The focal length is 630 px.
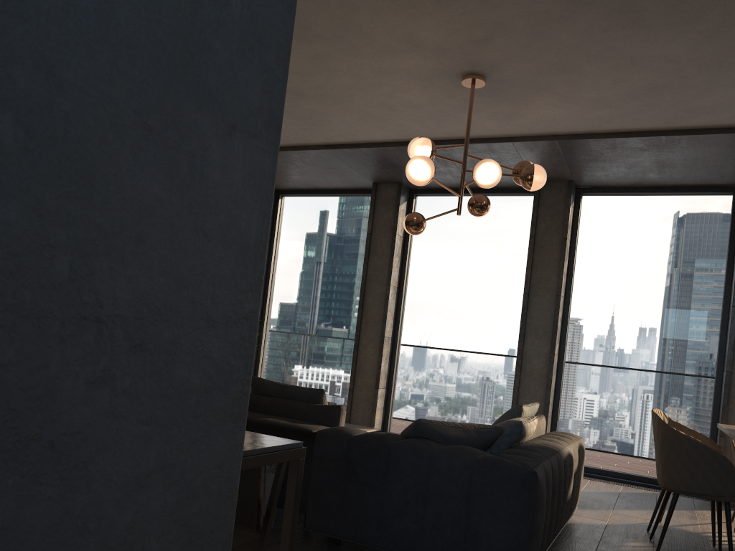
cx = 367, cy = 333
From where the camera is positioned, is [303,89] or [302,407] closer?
[302,407]

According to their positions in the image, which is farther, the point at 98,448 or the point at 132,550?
the point at 132,550

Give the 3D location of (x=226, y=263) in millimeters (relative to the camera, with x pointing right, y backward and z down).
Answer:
(-167, -749, -83)

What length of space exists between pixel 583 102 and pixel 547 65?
0.67m

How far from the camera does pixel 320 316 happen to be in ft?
26.3

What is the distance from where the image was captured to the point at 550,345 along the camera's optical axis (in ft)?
21.4

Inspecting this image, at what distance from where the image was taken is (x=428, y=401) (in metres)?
7.33

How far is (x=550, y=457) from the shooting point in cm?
325

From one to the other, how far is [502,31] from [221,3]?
12.1ft

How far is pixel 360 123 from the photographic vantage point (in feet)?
18.9

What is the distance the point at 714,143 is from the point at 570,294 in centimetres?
205

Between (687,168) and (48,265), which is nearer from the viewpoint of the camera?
(48,265)

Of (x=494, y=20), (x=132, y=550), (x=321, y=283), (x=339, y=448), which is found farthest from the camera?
(x=321, y=283)

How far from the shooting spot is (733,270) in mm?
6018

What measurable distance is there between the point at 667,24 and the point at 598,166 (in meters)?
2.47

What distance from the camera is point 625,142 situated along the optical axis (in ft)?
17.5

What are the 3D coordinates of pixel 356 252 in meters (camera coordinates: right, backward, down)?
(-0.14, -7.88, -1.01)

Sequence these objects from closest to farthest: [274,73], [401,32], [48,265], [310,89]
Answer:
1. [48,265]
2. [274,73]
3. [401,32]
4. [310,89]

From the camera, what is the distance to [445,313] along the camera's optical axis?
7324 millimetres

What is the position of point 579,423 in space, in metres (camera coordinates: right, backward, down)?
(2.21, -6.61, 0.94)

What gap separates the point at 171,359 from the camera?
68 cm

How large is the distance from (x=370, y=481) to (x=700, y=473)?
6.51 ft

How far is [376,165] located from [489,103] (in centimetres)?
201
